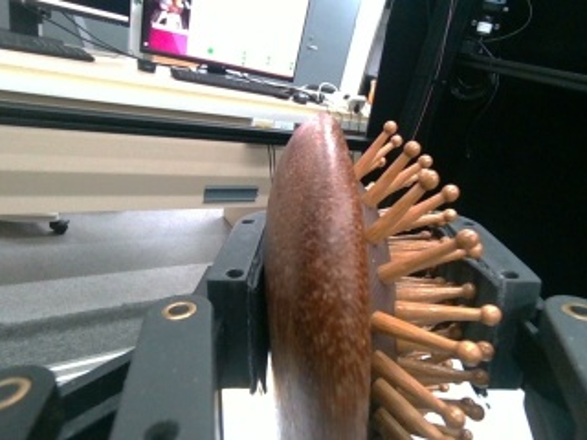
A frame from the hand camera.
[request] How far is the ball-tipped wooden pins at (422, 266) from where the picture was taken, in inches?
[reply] 3.5
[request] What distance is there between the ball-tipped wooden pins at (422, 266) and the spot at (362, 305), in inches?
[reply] 1.1
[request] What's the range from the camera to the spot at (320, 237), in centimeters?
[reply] 7.2
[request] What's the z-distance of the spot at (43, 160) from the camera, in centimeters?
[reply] 115.1
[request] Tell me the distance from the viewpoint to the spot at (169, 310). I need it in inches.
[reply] 3.0
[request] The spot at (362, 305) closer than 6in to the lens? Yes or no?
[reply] yes
